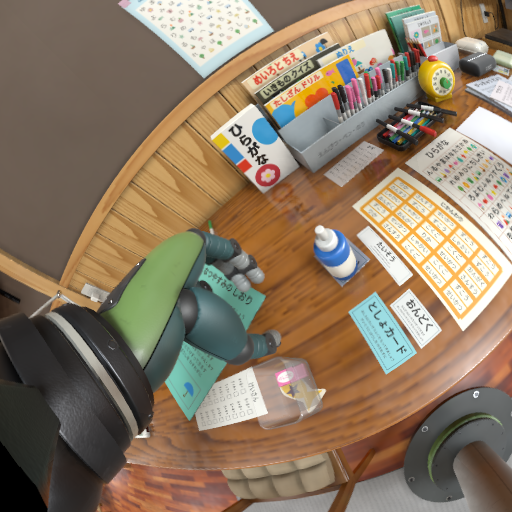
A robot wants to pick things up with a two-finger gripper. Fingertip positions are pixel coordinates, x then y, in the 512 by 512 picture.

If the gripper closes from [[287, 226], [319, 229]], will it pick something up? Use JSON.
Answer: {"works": false, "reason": "misses"}

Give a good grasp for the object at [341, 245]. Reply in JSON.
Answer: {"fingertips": [[308, 258], [351, 233]]}

